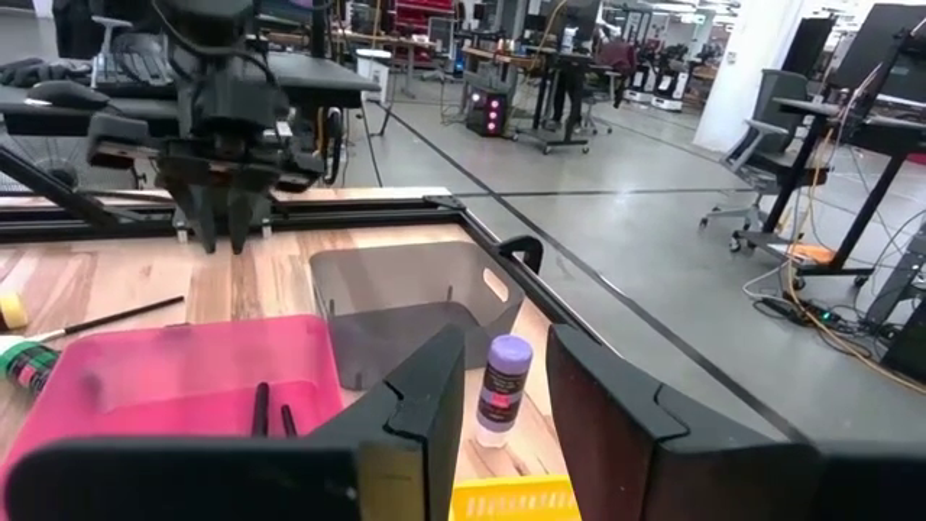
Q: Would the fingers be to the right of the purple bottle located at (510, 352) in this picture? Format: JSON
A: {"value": false}
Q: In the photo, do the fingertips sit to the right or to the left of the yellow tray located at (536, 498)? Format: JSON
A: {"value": "left"}
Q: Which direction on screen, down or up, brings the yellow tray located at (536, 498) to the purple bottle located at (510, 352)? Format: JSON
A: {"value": "up"}
